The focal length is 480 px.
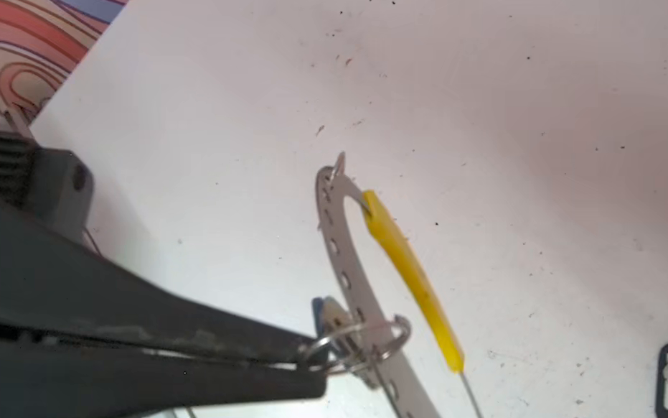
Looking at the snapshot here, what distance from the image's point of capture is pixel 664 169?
32.6 centimetres

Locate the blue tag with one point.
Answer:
[324,310]

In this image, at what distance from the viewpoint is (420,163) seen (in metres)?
0.388

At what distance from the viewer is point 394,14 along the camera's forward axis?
432mm

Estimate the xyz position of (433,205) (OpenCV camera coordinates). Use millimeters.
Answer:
(75, -3, 375)

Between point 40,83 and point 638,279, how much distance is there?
0.678m

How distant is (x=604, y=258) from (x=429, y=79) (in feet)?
0.600

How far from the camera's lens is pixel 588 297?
1.059ft

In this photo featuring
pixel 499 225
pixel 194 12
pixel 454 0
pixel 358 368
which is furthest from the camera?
pixel 194 12

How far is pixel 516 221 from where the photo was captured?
0.350m

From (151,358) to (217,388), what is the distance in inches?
0.51

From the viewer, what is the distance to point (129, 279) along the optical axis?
8.8cm

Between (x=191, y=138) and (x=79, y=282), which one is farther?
(x=191, y=138)

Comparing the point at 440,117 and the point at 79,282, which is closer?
the point at 79,282

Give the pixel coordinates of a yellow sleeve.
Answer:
[414, 276]

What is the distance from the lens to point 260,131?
0.453m

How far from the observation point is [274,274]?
40.9 centimetres

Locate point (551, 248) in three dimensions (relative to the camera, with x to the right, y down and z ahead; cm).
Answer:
(14.9, 2.5, 33.8)

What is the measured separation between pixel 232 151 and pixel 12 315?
0.387 metres
